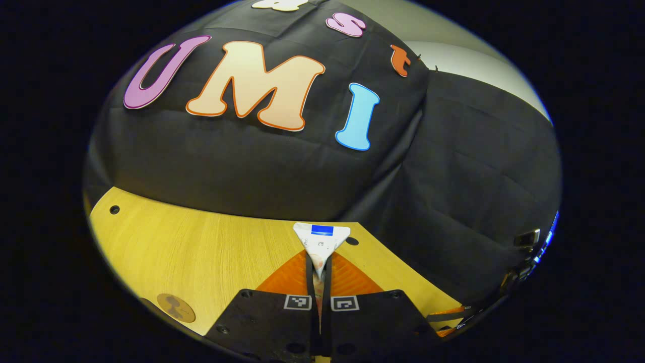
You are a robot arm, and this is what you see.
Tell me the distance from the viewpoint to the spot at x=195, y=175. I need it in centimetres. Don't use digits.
Thirty-four centimetres
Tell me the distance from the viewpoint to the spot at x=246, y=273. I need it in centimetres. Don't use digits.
Twenty-six centimetres
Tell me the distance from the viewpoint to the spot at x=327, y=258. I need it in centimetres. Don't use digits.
Eleven centimetres
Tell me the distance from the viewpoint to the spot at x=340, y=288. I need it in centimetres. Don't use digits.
Eight centimetres
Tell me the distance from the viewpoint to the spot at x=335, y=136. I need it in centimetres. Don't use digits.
Fifty-one centimetres
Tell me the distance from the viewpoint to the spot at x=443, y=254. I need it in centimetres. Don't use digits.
Fifty-three centimetres
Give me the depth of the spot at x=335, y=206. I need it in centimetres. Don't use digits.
Sixty-six centimetres
